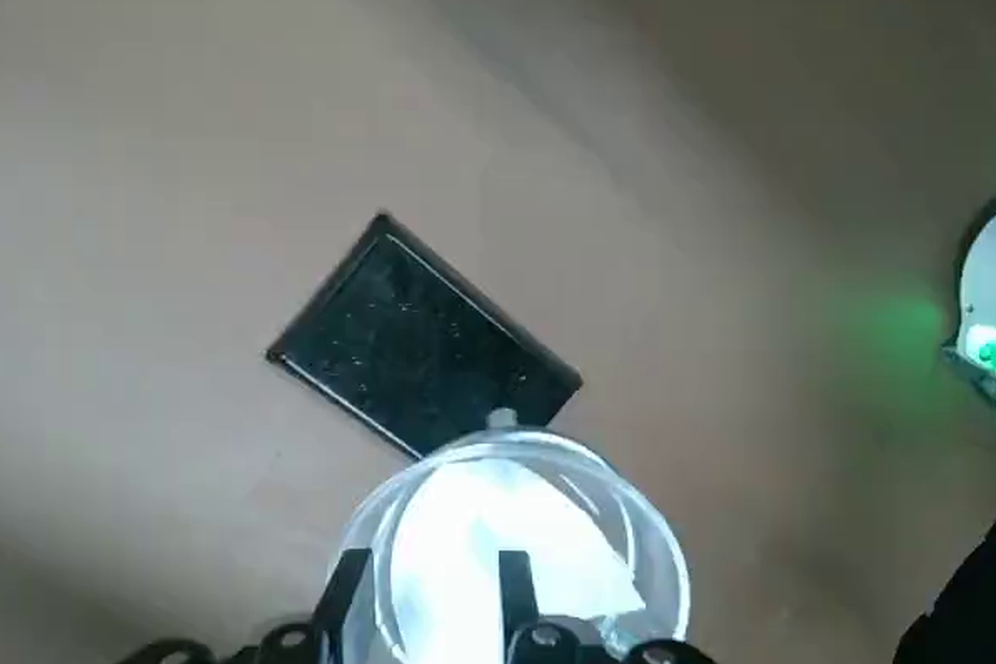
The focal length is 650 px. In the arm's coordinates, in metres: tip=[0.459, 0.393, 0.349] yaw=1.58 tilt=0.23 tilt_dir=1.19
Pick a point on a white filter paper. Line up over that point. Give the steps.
White filter paper: pixel (474, 553)
Going straight down, the gripper lands at: (427, 540)
Gap right in the image: about 0.013 m
Gap up in the image: about -0.003 m
Image right, in the arm's axes = (cos(yaw), sin(yaw)) = (cos(1.58), sin(1.58)) = (-0.009, 1.000)
Image up, in the arm's axes = (-sin(yaw), cos(yaw)) = (-1.000, -0.009)
Move = gap right * image right + gap up * image up = 0.013 * (-0.009, 1.000) + (-0.003) * (-1.000, -0.009) = (0.003, 0.013) m
New position = tip + move = (0.459, 0.393) + (0.003, 0.013) = (0.462, 0.406) m
Distance to move = sqrt(0.003^2 + 0.013^2) = 0.013 m
Lined up to begin with (within 0.02 m)? 0.013 < 0.02, so yes
